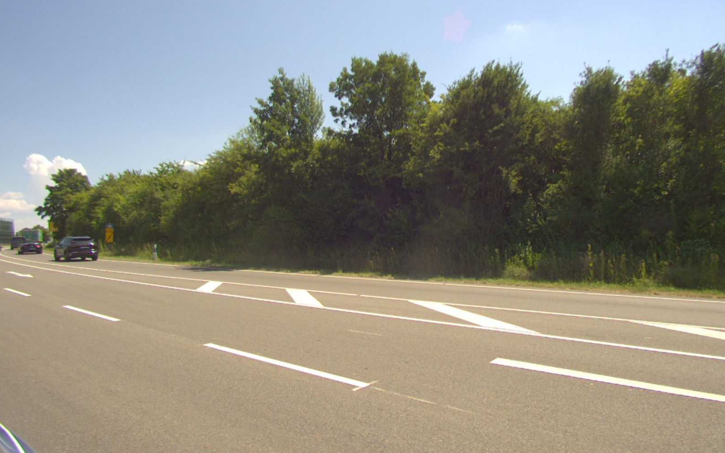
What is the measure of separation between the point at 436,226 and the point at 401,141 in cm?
456

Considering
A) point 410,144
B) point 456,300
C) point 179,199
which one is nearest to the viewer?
point 456,300

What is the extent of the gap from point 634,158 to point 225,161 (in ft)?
76.8

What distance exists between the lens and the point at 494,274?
1575cm

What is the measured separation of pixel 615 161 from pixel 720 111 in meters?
3.20

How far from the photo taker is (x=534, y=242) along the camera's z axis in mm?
16721

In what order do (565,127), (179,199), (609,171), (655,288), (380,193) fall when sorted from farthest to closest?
(179,199), (380,193), (565,127), (609,171), (655,288)

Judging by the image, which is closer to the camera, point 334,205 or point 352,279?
point 352,279

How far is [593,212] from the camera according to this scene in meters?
15.5

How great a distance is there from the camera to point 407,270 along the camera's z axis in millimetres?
17950

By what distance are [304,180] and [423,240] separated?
7637 mm

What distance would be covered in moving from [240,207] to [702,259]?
25188mm

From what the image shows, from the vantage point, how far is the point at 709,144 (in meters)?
14.2

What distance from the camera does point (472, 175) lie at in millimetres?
17617

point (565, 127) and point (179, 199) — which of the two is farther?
point (179, 199)

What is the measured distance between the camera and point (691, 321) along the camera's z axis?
7250 millimetres

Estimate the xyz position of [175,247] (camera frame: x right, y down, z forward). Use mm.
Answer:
(-14070, 1540, 34640)

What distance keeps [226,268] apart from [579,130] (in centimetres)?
1696

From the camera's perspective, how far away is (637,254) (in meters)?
14.2

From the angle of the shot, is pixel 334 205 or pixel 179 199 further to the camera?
pixel 179 199

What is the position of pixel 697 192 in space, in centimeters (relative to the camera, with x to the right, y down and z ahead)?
(1020, -102, 1337)

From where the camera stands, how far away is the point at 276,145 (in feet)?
78.0

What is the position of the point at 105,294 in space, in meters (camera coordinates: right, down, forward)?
(-7.12, 1.83, 12.81)
